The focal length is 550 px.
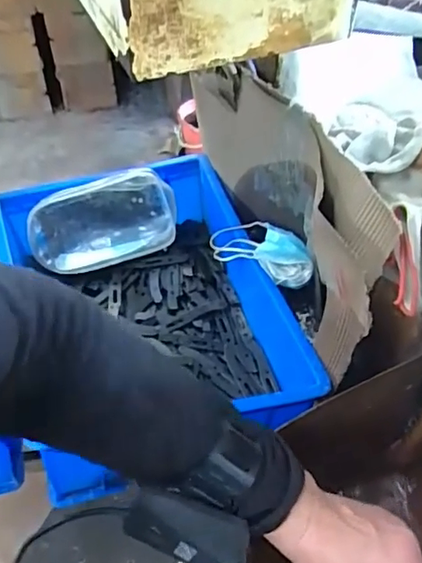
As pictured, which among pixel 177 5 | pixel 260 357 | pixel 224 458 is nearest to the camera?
pixel 224 458

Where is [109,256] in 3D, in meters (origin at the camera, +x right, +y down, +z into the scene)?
(-0.142, -0.034, 0.782)

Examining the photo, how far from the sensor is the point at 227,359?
70.8cm

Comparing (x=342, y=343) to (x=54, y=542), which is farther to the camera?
(x=54, y=542)

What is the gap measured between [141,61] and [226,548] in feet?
1.117

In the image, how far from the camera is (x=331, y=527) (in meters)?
0.352

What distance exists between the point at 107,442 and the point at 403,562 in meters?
0.201

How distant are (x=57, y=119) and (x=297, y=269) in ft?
5.478

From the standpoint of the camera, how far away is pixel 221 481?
326 millimetres

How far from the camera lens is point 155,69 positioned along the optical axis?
431mm

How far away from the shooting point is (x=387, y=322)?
57.1 cm

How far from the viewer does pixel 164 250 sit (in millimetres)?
785

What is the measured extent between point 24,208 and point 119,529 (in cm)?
75.1

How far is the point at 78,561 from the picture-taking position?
3.747 ft

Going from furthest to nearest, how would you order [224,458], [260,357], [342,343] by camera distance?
[260,357], [342,343], [224,458]

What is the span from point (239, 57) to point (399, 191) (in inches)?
7.51

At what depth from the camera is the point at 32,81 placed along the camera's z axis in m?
1.949

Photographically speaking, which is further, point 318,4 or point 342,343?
point 342,343

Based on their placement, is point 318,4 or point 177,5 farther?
point 318,4

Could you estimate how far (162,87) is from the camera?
1.964 m

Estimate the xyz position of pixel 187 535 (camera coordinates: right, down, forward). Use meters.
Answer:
(-0.013, 0.142, 0.301)

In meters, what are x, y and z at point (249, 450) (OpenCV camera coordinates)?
(0.025, 0.107, 0.341)

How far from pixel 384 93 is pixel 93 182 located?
38.8cm
